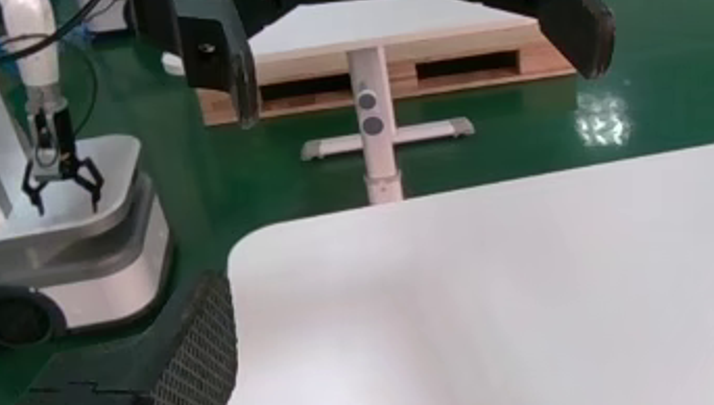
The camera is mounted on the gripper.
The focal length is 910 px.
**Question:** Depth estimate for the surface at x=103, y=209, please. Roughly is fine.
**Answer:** 0.92 m

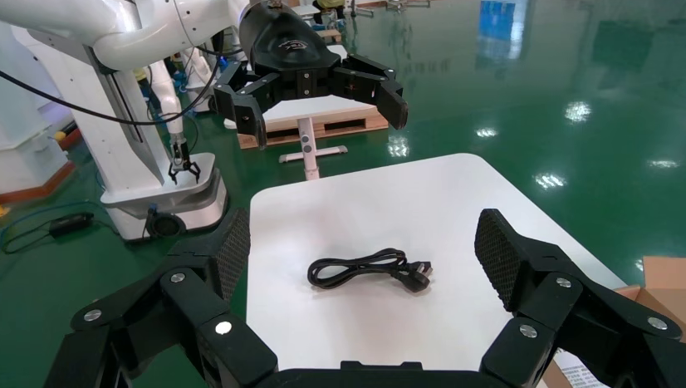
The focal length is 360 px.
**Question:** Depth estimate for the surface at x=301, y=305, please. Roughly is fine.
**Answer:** 0.57 m

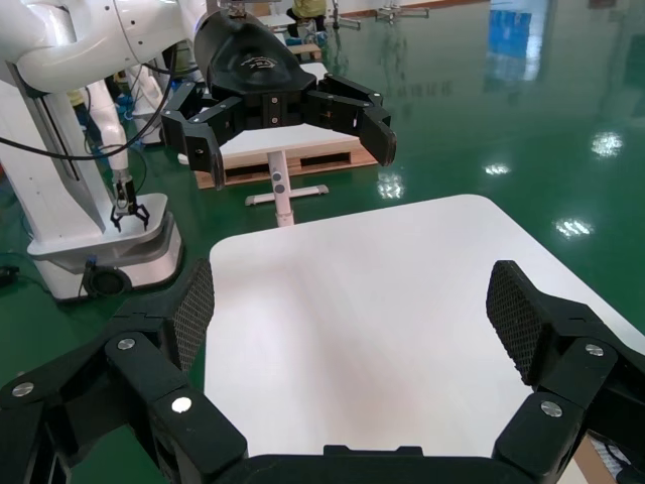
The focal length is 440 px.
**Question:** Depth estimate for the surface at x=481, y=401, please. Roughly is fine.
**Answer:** 0.52 m

